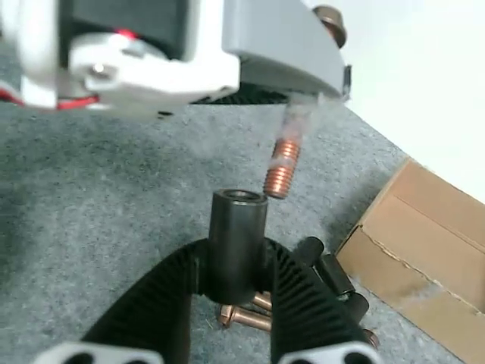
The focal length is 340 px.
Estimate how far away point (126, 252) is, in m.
0.249
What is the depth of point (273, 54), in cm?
8.6
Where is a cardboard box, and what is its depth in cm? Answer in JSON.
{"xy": [414, 249], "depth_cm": 33.8}
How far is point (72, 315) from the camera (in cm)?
20.8
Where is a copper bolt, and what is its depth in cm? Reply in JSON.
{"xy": [285, 153], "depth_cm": 12.3}
